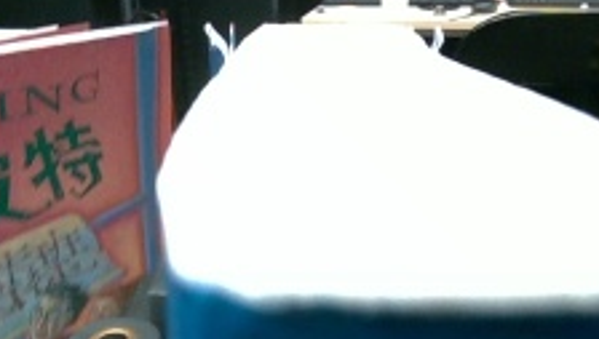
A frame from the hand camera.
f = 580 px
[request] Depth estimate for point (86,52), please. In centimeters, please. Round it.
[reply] 16
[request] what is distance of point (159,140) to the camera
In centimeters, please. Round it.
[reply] 18
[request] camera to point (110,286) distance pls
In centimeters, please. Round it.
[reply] 19
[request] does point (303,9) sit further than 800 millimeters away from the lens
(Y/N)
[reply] Y
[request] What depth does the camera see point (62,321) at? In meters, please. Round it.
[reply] 0.18
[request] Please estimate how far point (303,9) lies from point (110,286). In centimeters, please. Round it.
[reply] 153
